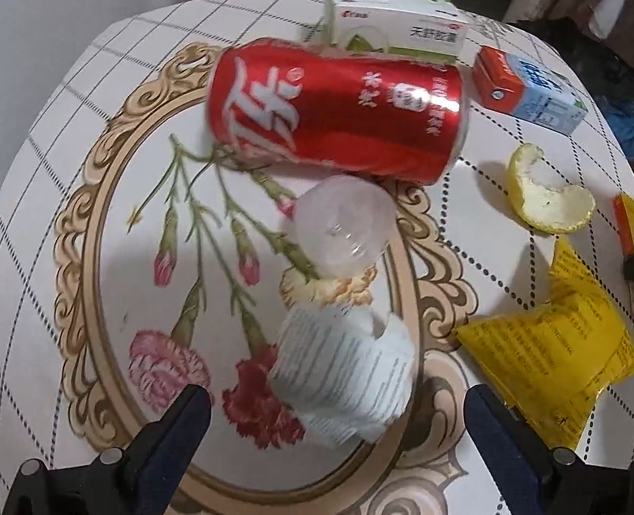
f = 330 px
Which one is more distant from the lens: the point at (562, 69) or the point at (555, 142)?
the point at (562, 69)

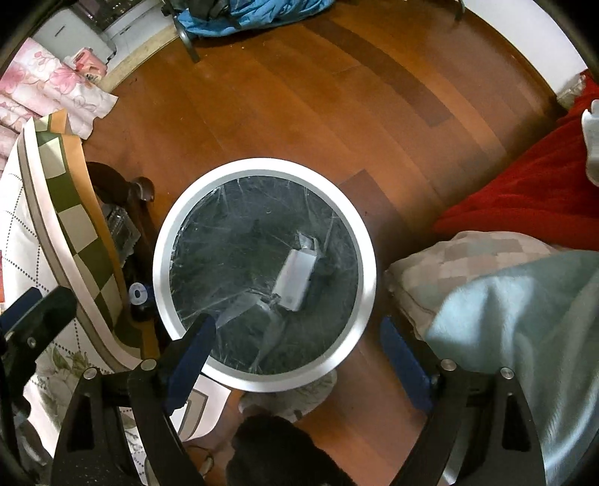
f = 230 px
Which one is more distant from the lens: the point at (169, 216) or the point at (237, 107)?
the point at (237, 107)

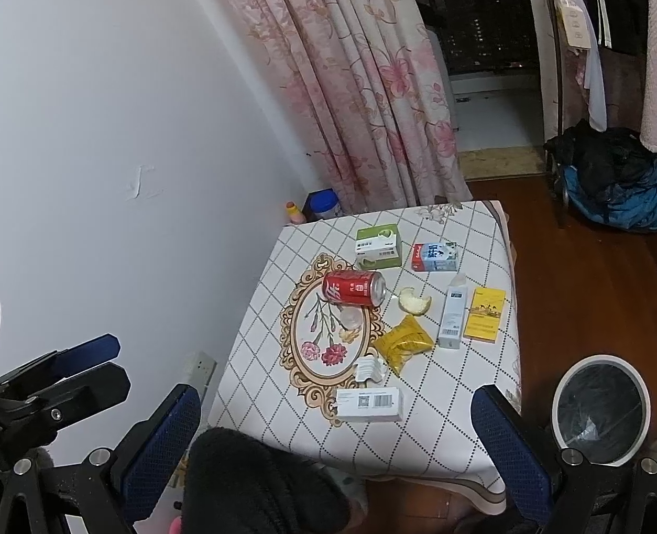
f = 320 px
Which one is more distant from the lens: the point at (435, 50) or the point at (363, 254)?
the point at (435, 50)

